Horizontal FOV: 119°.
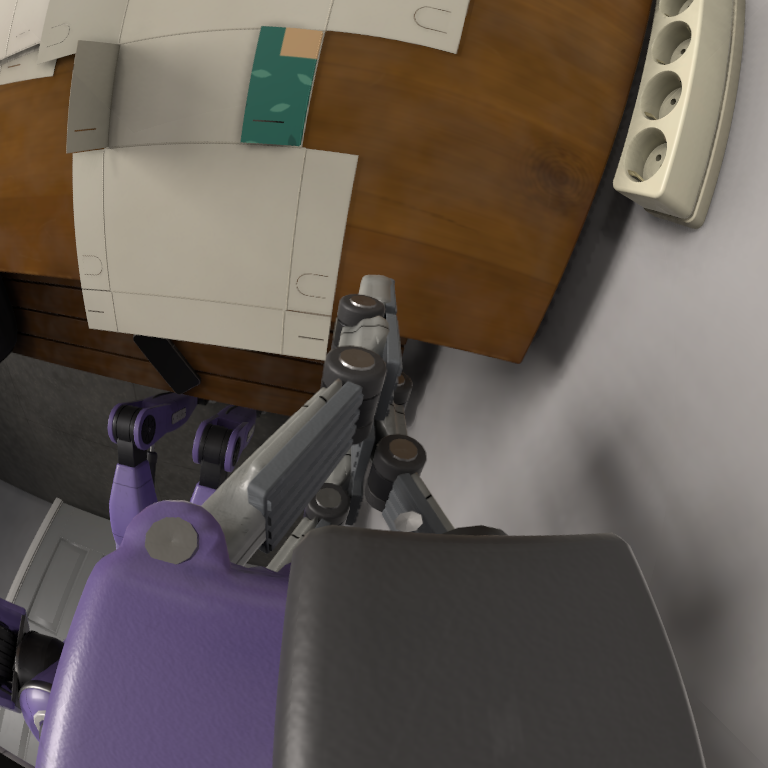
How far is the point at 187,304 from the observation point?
23.1 cm

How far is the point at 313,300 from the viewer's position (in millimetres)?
235

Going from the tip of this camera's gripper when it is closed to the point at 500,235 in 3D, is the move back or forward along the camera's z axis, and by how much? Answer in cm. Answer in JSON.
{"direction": "forward", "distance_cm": 5.9}

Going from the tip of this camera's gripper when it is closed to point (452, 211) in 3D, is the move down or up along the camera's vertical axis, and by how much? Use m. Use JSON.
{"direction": "up", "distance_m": 0.099}

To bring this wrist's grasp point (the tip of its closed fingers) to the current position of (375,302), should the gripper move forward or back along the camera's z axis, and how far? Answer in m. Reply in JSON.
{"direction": "back", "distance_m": 0.037}

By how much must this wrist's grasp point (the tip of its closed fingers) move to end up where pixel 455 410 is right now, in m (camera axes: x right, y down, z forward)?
(0.109, 0.042, 0.365)

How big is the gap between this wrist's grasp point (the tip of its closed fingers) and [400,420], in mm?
36

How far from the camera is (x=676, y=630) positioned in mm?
120

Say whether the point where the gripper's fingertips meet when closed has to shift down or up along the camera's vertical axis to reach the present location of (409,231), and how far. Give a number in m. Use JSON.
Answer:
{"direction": "up", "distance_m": 0.087}

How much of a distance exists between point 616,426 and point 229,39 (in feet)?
1.121

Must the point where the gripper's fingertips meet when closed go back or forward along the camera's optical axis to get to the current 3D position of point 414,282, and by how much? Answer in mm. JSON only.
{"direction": "forward", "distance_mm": 77}

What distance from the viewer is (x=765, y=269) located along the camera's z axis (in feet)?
0.356

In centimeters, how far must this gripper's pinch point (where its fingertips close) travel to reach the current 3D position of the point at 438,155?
13.6

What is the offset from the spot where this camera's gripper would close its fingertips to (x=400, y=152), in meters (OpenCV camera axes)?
(0.017, -0.127, 0.029)

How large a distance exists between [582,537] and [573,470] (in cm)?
26.0

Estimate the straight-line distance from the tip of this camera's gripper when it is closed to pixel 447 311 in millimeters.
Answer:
112

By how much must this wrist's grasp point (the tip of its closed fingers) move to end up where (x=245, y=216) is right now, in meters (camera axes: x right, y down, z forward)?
(-0.077, -0.097, 0.046)

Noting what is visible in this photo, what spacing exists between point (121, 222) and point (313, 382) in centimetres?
46.3

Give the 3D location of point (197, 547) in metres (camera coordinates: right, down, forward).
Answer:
(-0.024, 0.021, 0.041)

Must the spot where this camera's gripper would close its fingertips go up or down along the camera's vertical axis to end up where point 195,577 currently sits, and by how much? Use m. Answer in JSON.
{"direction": "down", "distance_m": 0.028}
